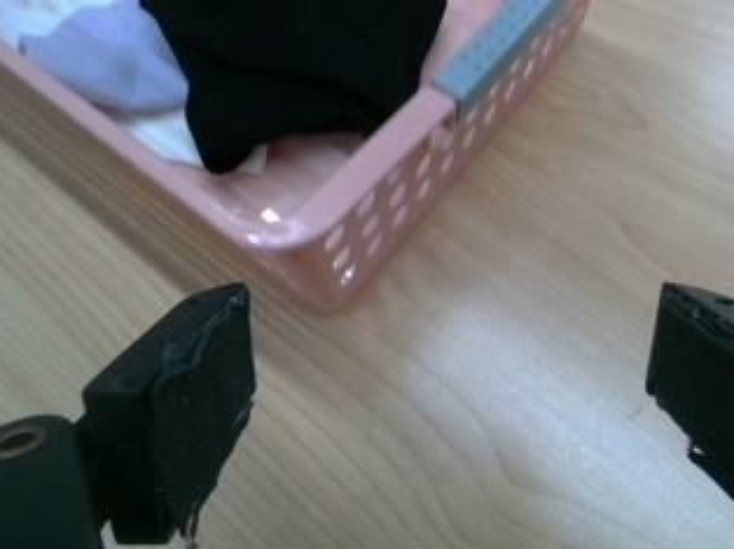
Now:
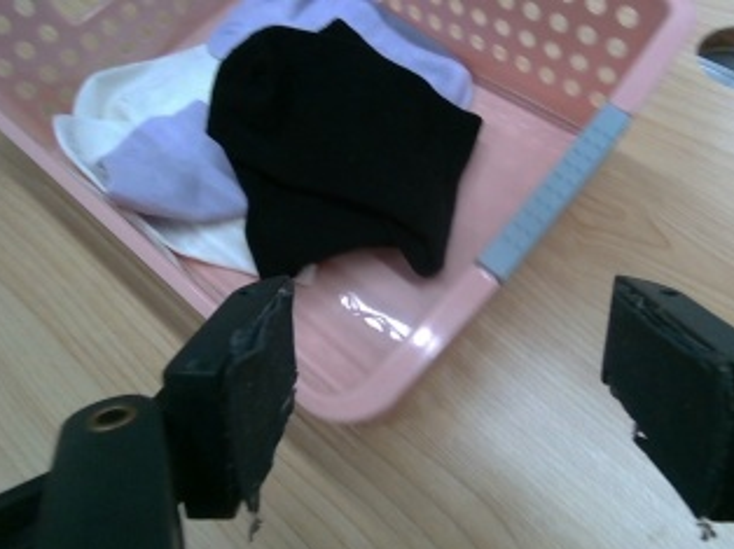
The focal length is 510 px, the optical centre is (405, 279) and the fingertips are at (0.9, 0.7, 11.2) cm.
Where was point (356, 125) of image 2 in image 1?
out of view
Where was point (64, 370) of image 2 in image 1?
[12, 299]
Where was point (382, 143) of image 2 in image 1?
[335, 14]
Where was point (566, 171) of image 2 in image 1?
[522, 4]
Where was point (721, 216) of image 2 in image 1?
[701, 95]
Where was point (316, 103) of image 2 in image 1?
out of view
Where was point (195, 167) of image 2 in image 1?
[130, 52]
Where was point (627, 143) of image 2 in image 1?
[600, 24]
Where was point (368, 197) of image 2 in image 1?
[320, 69]
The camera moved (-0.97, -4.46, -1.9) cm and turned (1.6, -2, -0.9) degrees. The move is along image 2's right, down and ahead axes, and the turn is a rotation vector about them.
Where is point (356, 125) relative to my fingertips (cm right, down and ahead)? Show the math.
In image 1: out of view, so can't triangulate
Estimated depth ≈ 24.8 cm
Right of the camera = (x - centre x) * depth / focal length = (356 - 405) * 24.8 / 510 = -2.4 cm
Down from the camera = (y - centre y) * depth / focal length = (125 - 279) * 24.8 / 510 = -7.5 cm
Offset = (right, down, depth) - fingertips = (-2.4, -7.5, 24.8) - (0.9, 0.7, 11.2) = (-3.3, -8.2, 13.6) cm
Between the fingers? no
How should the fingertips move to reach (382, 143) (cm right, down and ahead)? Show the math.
In image 1: (335, 14)
Lens distortion: small
Without the rotation = (335, 14) rotated by (-1.6, 2, 0.9) degrees = (358, 32)
Shift in y = 32 - 143 = -111 px
Pixels from centre = 32 - 279 = -247 px
Depth = (focal length * move down - pixels from centre * move ahead) / shift = (510 * (-4.46) - (-247) * (-1.9)) / (-111) = (-2274.6 - 469.3) / (-111) = -2743.9 / (-111) = 24.7 cm
Right of the camera = (x - centre x) * depth / focal length = (382 - 405) * 24.7 / 510 = -1.1 cm
Down from the camera = (y - centre y) * depth / focal length = (143 - 279) * 24.7 / 510 = -6.6 cm
Offset = (right, down, depth) - fingertips = (-1.1, -6.6, 24.7) - (0.9, 0.7, 11.2) = (-2.0, -7.3, 13.5) cm
Between the fingers? no
